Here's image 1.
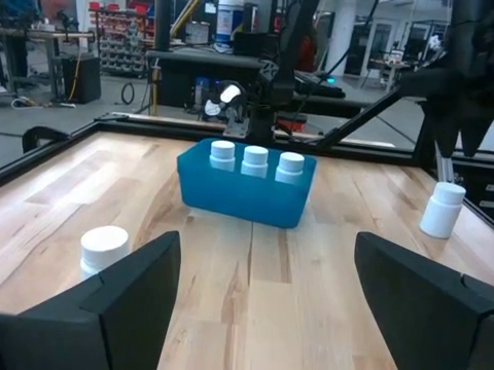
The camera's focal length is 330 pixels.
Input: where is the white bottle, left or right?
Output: right
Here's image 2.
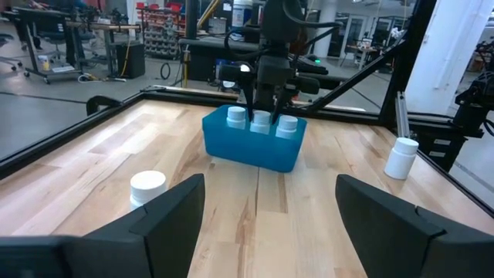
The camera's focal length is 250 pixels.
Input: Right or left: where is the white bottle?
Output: right
